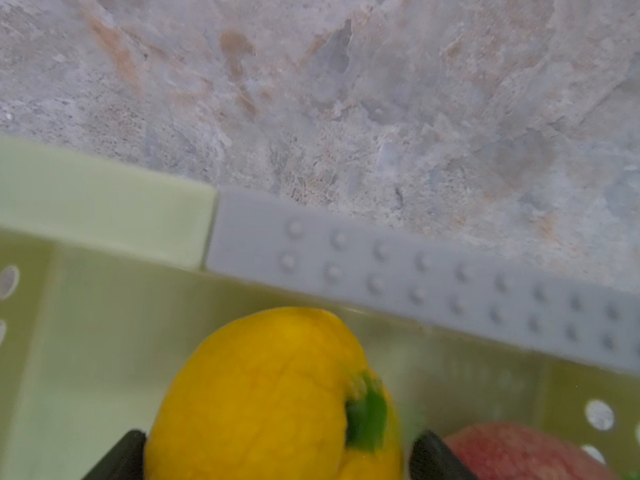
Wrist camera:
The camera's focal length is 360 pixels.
sideways move to the pale green basket at column 9, row 299:
left by 3 in
the pale green basket at column 9, row 299 forward separation from the jaw tips along the tool axis:
1 in
